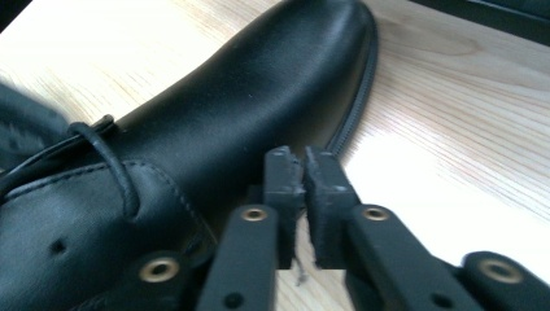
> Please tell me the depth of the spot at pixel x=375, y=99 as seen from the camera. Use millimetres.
159mm
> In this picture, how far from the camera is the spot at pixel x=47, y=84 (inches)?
10.2in
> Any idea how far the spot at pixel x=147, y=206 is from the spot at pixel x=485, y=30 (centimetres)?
18.8cm
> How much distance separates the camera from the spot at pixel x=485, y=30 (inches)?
6.0in
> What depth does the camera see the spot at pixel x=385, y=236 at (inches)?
2.5in
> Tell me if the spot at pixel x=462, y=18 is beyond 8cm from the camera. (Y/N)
Y
